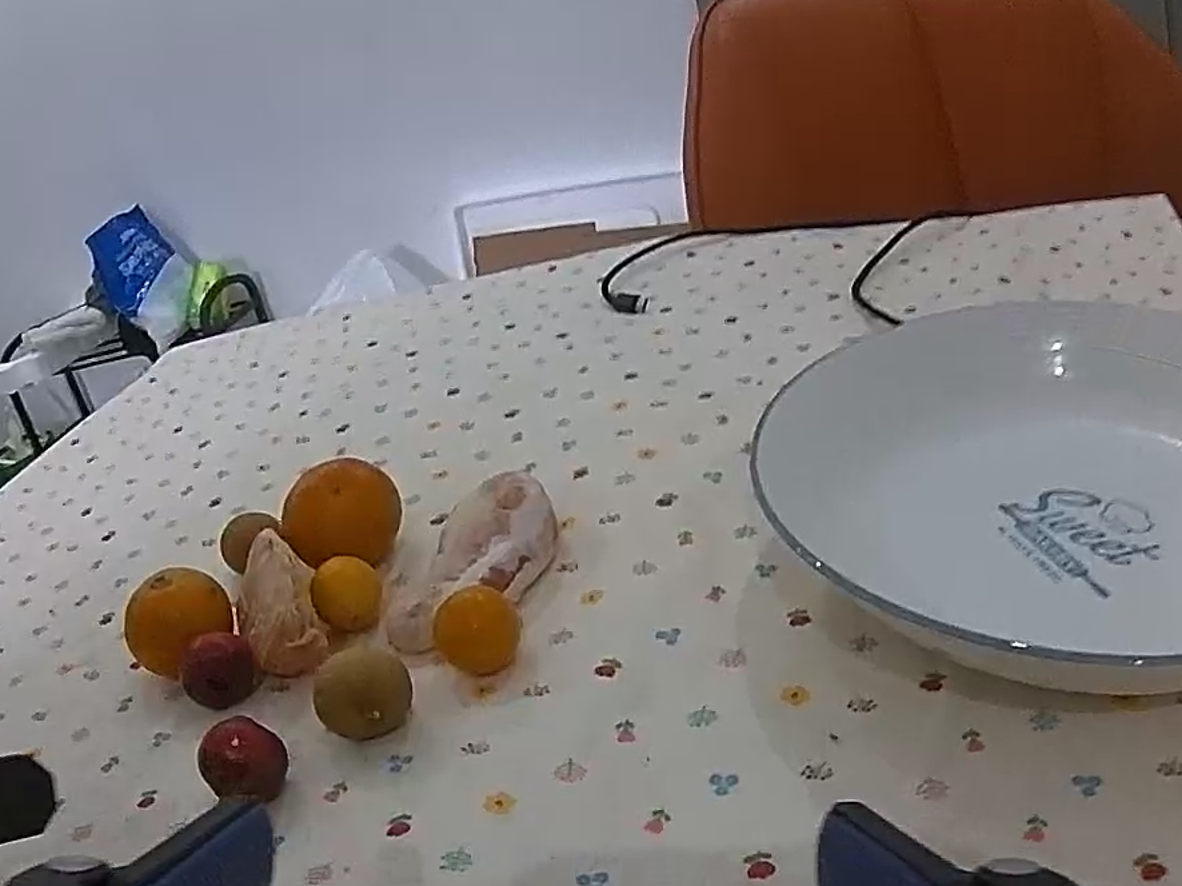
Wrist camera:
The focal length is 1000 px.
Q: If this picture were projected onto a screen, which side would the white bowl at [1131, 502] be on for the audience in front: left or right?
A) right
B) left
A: A) right
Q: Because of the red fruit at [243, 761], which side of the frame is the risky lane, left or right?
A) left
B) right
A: A) left
